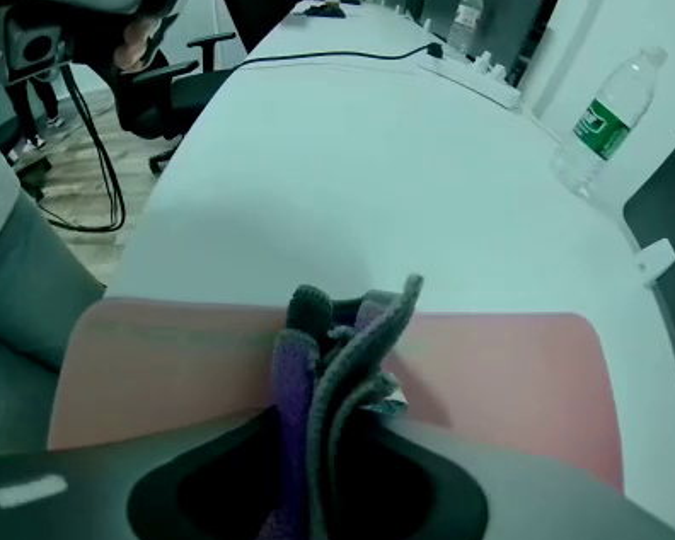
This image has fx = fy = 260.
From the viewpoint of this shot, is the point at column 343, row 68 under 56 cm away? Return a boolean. True
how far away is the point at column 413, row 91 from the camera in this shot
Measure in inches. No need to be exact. Roughly 15 in
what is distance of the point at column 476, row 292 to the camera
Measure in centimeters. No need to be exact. Roughly 18 cm
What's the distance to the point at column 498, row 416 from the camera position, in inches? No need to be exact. Roughly 5 in
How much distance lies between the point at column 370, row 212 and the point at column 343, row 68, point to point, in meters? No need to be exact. Roughly 0.36 m
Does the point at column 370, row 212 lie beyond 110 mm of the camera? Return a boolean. True
